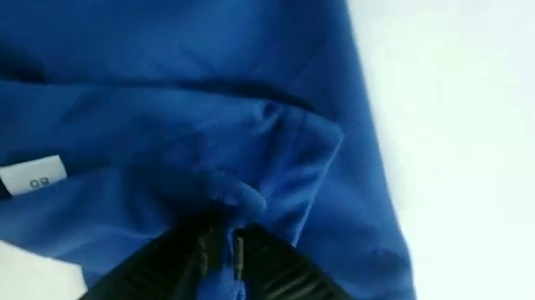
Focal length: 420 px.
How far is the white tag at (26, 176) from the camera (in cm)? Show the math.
True size ~ 2.0 cm
Edge pixels: (3, 182), (64, 169)
Size in the image = sqrt((64 - 3)**2 + (182 - 169)**2) = 62 px
Depth = focal length * true size / size in the image = 420 * 2.0 / 62 = 13.5 cm
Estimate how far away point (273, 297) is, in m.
0.093
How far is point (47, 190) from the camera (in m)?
0.137
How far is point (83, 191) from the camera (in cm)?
13.8
